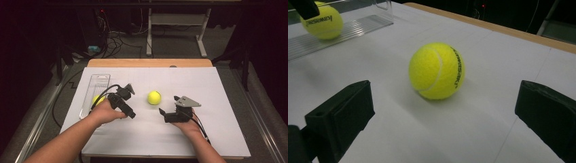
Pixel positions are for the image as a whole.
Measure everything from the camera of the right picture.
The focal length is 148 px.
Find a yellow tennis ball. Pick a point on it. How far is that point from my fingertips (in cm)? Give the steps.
Where the fingertips would meet: pixel (443, 90), depth ~ 11.2 cm
Yellow tennis ball: pixel (437, 70), depth ~ 14.5 cm
Ahead = object depth - fingertip depth = 14.5 - 11.2 = 3.3 cm
Right of the fingertips ~ -0.4 cm
Down from the fingertips ~ -1.7 cm
Straight-line distance = sqrt(ahead**2 + right**2 + down**2) = sqrt(3.3**2 + (-0.4)**2 + (-1.7)**2) = 3.7 cm
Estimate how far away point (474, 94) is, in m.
0.20
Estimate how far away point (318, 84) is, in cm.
20.4
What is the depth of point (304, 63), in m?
0.24
